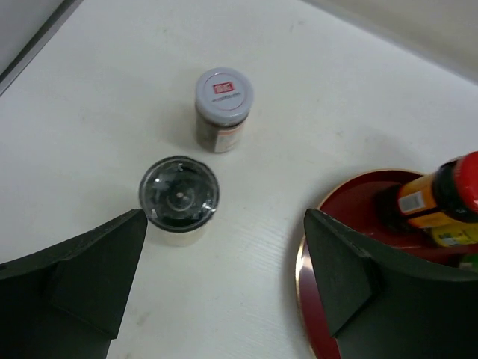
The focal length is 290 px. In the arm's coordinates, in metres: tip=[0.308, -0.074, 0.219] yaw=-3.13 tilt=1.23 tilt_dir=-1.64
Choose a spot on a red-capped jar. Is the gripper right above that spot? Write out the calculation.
Red-capped jar: at (441, 198)
Going straight down, the gripper lands at: (195, 255)
Offset right in the image: about 0.235 m
Offset up in the image: about 0.046 m
Image right, in the arm's axes = (cos(yaw), sin(yaw)) = (cos(-3.13), sin(-3.13)) = (-1.000, -0.012)
Image up, in the arm's axes = (-sin(yaw), cos(yaw)) = (0.012, -1.000)
Move = offset right * image right + offset up * image up = 0.235 * (-1.000, -0.012) + 0.046 * (0.012, -1.000) = (-0.234, -0.049) m
New position = tip + move = (0.308, -0.074) + (-0.234, -0.049) = (0.074, -0.123) m
Length of the move = sqrt((-0.234)^2 + (-0.049)^2) = 0.239 m
Lined up (within 0.02 m)? 0.239 >= 0.02, so no
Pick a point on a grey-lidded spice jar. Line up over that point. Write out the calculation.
Grey-lidded spice jar: at (225, 93)
Going straight down, the gripper lands at: (195, 255)
Offset right in the image: about 0.018 m
Offset up in the image: about 0.154 m
Image right, in the arm's axes = (cos(yaw), sin(yaw)) = (cos(-3.13), sin(-3.13)) = (-1.000, -0.012)
Image up, in the arm's axes = (-sin(yaw), cos(yaw)) = (0.012, -1.000)
Move = offset right * image right + offset up * image up = 0.018 * (-1.000, -0.012) + 0.154 * (0.012, -1.000) = (-0.016, -0.154) m
New position = tip + move = (0.308, -0.074) + (-0.016, -0.154) = (0.292, -0.228) m
Length of the move = sqrt((-0.016)^2 + (-0.154)^2) = 0.155 m
Lined up already (within 0.02 m)? 0.155 >= 0.02, so no
